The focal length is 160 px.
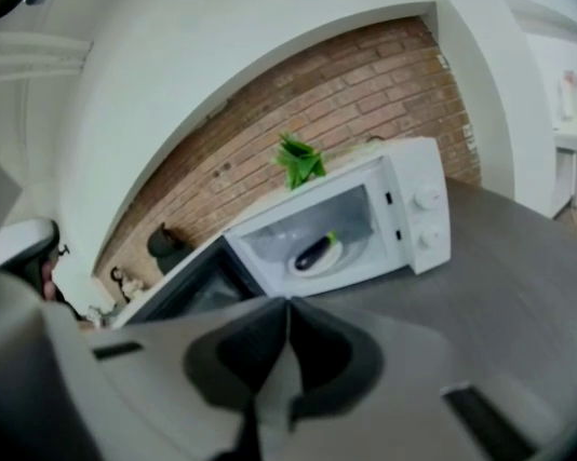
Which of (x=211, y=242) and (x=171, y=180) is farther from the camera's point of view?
(x=171, y=180)

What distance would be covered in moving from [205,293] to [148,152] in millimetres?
732

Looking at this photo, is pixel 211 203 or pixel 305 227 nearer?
pixel 305 227

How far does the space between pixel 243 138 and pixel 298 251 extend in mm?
495

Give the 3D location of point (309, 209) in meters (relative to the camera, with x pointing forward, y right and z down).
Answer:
(0.575, 0.076, -0.073)

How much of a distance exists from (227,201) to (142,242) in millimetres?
978

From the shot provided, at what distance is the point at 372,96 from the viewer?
0.438m

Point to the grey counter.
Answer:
(522, 280)

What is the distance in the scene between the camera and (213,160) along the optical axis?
0.655 metres

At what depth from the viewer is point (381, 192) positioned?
0.814ft

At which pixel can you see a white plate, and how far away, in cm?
[324, 262], 40.1 cm

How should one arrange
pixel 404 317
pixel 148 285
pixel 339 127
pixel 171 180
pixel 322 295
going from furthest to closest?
pixel 148 285
pixel 171 180
pixel 339 127
pixel 322 295
pixel 404 317

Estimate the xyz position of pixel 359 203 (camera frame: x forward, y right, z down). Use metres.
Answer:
(0.509, 0.235, -0.088)

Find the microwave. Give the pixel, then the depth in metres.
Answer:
[424,216], 0.217 metres

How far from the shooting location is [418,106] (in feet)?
1.342

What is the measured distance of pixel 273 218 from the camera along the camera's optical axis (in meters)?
0.308

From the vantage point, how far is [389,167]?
8.36 inches

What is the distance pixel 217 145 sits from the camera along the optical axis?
24.42 inches

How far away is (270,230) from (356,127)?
0.484 m

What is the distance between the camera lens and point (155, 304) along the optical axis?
18.0cm

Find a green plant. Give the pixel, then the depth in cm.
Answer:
(299, 161), 30.3 cm
